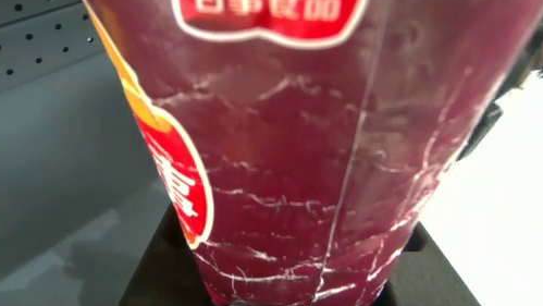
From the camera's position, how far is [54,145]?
277mm

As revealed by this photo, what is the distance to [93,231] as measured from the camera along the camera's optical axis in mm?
243

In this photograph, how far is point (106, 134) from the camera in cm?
29.4

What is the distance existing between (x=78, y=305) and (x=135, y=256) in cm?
4.4

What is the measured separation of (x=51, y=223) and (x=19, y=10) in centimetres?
17.0

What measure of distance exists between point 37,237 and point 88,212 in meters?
0.035

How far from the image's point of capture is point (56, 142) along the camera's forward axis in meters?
0.279

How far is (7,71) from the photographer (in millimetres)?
293

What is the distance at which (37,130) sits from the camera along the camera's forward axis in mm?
282

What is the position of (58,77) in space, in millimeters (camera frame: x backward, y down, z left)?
(-320, -69, 195)

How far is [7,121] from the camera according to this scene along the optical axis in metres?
0.279

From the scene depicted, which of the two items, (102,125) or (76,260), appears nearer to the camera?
(76,260)

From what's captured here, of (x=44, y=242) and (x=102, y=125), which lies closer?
(x=44, y=242)

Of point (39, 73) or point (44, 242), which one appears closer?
point (44, 242)

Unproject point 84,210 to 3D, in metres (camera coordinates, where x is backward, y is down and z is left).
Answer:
(-0.250, 0.041, 0.134)

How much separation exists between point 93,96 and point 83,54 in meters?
0.051

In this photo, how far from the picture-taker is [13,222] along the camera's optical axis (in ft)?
0.765

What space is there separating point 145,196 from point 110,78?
0.134 m

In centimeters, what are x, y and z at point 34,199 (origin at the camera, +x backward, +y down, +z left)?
(-24.6, 3.3, 16.9)

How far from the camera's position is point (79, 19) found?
311 mm
